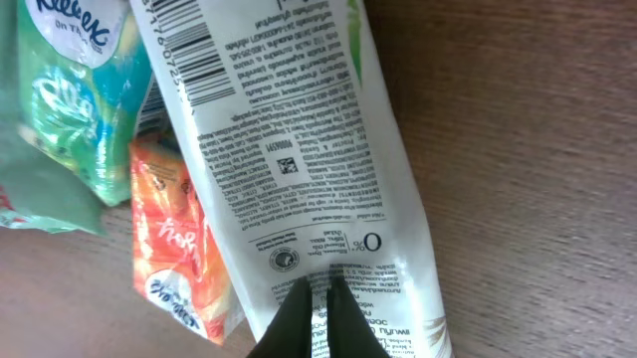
Q: A mislabeled point sits on the thin green plastic packet near column 50, row 203 although it was supposed to mark the orange packet near column 182, row 279. Is the mistake an offset to the left or right?
A: Left
Q: Pushing the thin green plastic packet near column 50, row 203 away from the orange packet near column 182, row 279: left or right, camera view?
A: Left
Q: If you spun the picture half a turn, which of the orange packet near column 182, row 279 or the thin green plastic packet near column 50, row 203 would sit higher in the frame?
A: The orange packet
